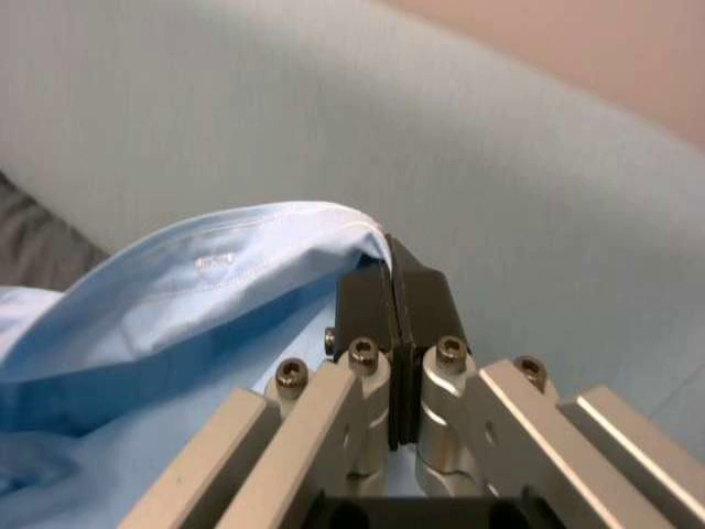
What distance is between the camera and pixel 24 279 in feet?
1.80

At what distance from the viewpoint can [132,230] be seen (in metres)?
0.58

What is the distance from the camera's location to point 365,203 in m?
0.37
